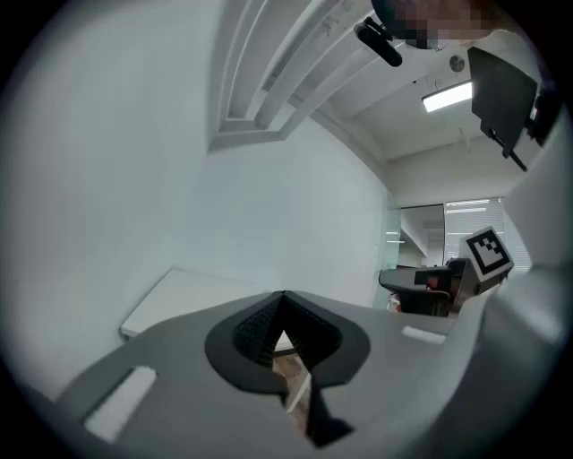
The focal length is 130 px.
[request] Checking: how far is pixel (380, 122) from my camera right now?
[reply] 1.657 metres
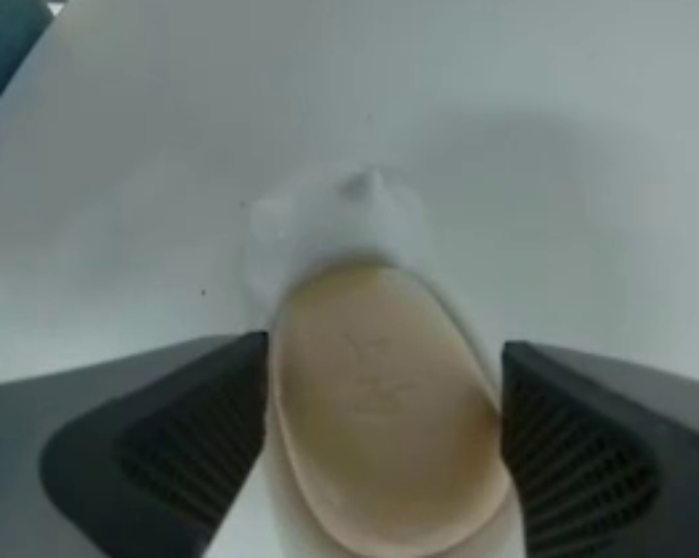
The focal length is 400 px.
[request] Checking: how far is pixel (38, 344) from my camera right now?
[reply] 0.175 metres
